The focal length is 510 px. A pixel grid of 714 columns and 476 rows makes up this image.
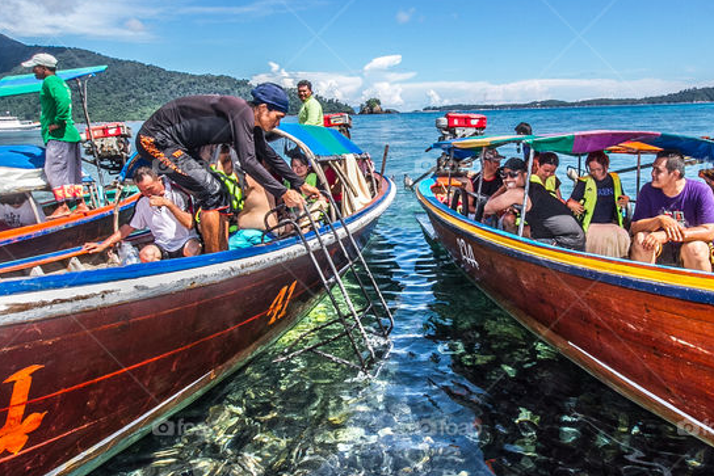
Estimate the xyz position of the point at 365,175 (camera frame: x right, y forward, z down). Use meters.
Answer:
(0.28, 12.26, -1.56)

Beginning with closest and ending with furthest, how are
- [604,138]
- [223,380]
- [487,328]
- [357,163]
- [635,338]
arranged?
[635,338] < [604,138] < [223,380] < [487,328] < [357,163]

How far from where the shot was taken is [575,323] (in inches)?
193

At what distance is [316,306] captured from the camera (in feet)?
27.1

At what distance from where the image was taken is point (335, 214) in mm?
6719

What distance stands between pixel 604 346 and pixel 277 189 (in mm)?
3531

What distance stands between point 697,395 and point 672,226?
5.36 ft

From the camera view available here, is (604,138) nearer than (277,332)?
Yes

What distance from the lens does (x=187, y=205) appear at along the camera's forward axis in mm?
6095

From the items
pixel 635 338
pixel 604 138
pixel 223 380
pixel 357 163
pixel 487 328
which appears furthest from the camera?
pixel 357 163

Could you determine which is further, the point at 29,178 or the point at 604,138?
the point at 29,178

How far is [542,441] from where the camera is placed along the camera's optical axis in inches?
178

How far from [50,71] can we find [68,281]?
6059mm

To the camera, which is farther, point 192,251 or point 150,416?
point 192,251

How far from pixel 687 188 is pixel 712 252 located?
83cm

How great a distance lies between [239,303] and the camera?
5.36m

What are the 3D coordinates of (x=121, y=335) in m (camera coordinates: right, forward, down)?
(-1.70, 4.11, 0.70)

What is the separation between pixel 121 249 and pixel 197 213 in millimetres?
1633

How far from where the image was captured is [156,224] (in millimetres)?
5527

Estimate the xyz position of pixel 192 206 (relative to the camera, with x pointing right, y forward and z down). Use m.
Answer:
(-1.83, 6.10, -0.39)

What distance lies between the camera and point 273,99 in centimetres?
560

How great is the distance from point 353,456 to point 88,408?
207 cm

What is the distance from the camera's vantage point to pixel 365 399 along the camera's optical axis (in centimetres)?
547
